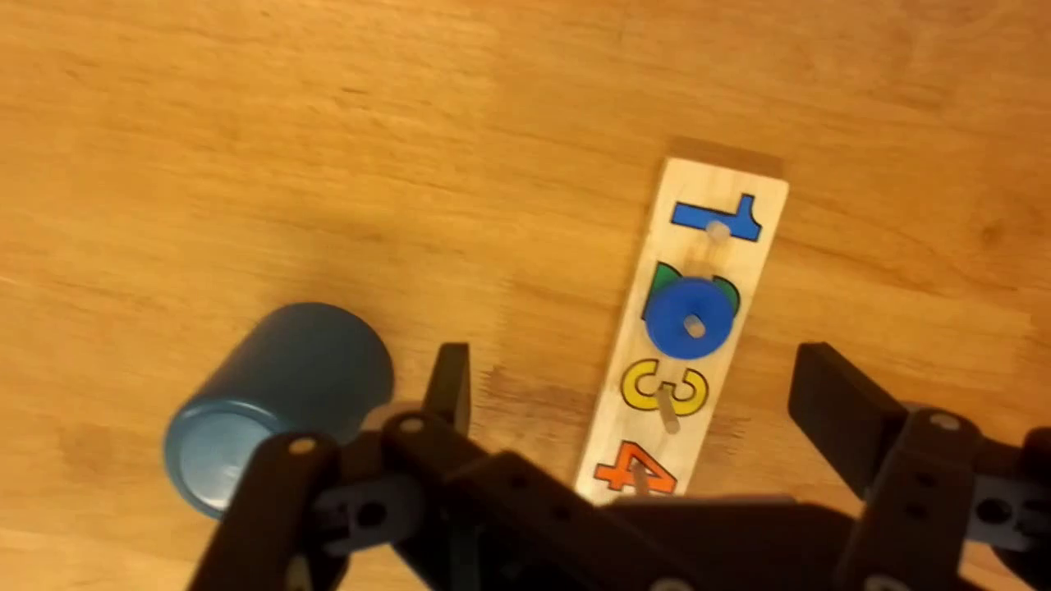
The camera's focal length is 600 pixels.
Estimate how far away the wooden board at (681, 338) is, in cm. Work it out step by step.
Actual size ≈ 5.7 cm
Edges: (619, 320), (733, 354)
Apparent size = √((733 − 619)² + (354 − 320)²) = 119 px
Distance from the camera = focal length × actual size ÷ apparent size = 600 × 5.7 ÷ 119 = 28.7 cm
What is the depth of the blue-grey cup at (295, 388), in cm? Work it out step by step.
Actual size ≈ 10.8 cm
Edges: (184, 498), (364, 322)
Apparent size = √((364 − 184)² + (498 − 322)²) = 252 px
Distance from the camera = focal length × actual size ÷ apparent size = 600 × 10.8 ÷ 252 = 25.7 cm
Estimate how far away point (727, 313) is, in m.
0.27
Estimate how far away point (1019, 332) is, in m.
0.28
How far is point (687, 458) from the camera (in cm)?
30.5
